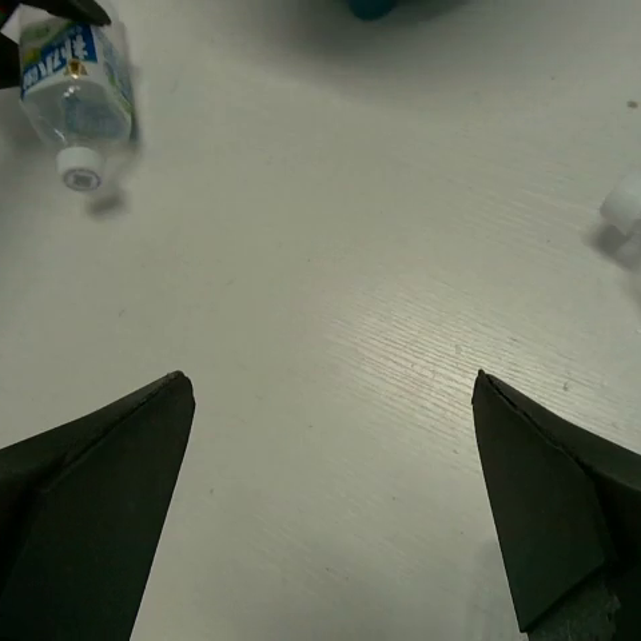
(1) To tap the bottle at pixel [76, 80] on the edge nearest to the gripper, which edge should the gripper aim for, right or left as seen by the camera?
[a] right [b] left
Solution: [a]
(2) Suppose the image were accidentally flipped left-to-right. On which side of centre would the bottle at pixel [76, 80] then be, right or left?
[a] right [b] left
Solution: [a]
